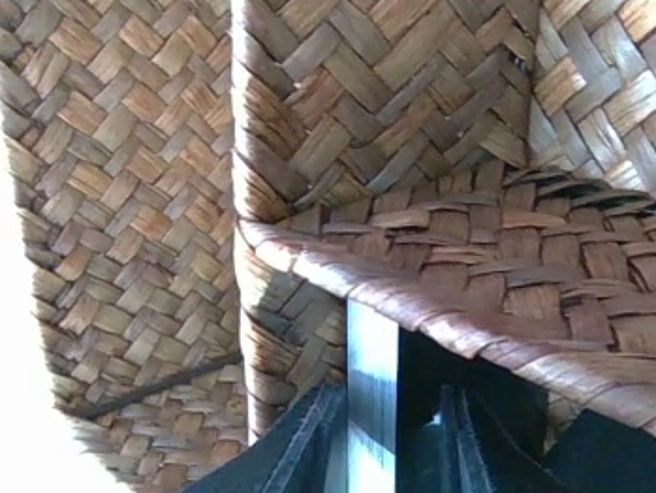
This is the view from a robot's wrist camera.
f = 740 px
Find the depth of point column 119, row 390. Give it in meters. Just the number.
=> 0.24
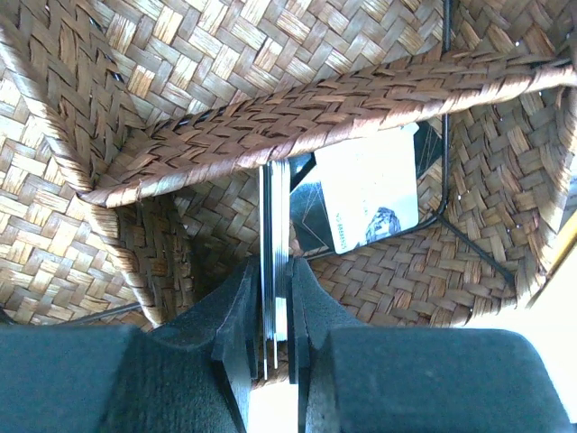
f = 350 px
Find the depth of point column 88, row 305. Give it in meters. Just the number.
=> 0.20
